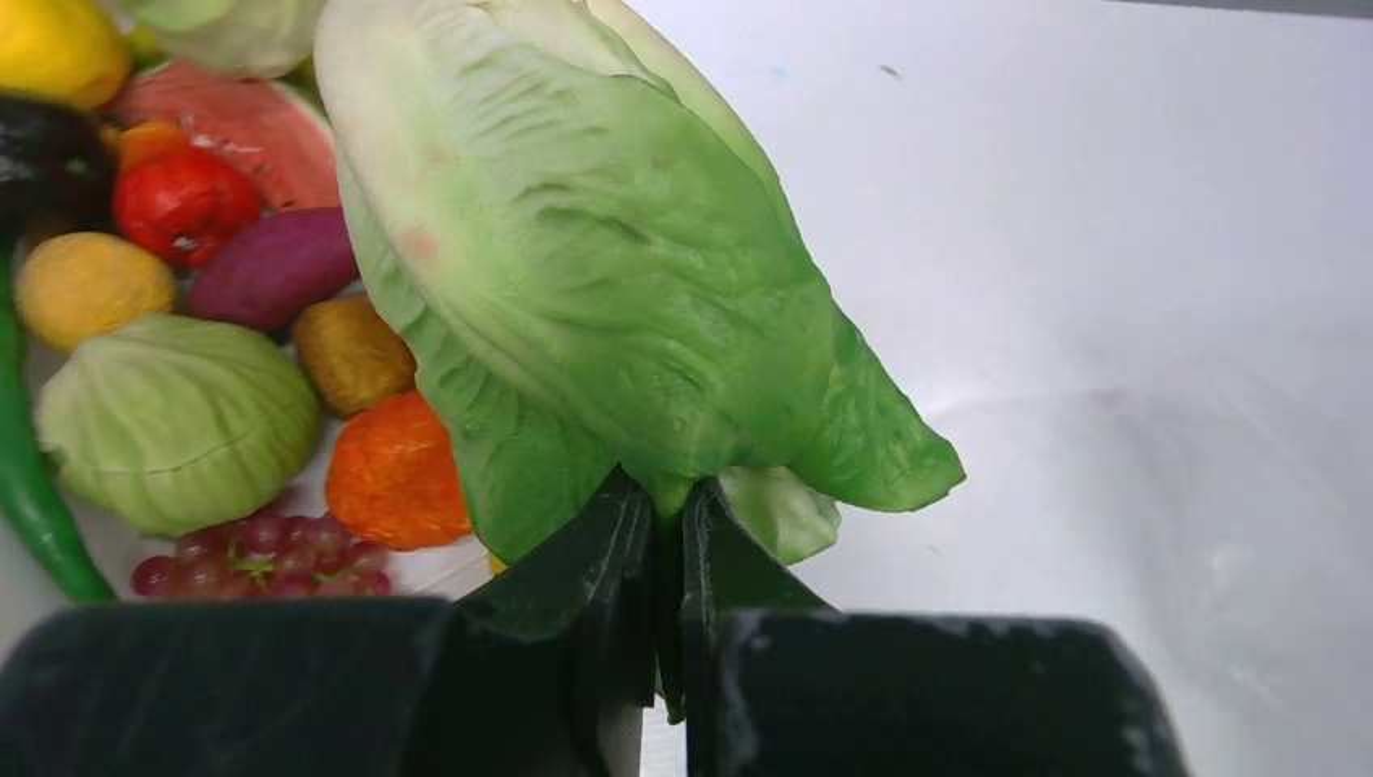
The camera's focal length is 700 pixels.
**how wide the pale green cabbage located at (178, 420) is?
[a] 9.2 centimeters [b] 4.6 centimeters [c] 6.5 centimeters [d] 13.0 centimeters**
a

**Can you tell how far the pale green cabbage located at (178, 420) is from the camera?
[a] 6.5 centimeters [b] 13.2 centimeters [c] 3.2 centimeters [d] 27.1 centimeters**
d

